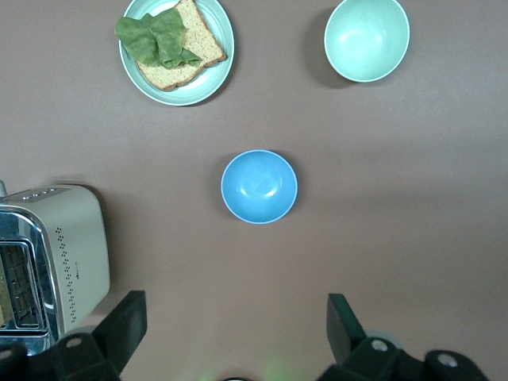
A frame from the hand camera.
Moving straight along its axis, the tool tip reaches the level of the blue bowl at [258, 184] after 43 cm.
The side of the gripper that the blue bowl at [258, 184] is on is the right.
